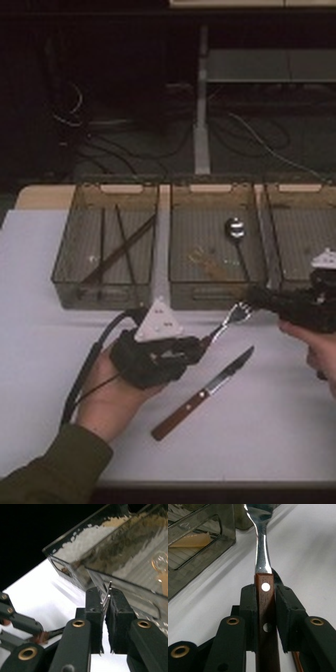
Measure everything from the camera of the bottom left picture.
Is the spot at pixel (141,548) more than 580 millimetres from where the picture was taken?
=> no
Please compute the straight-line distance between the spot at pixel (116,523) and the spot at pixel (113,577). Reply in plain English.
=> Roughly 337 millimetres.
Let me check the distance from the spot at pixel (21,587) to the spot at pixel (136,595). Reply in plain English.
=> approx 378 millimetres
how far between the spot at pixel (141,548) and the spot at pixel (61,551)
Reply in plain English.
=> Estimated: 199 millimetres.
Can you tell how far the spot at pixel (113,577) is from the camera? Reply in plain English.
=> I'd say 176 millimetres.
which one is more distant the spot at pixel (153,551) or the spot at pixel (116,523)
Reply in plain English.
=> The more distant is the spot at pixel (116,523).
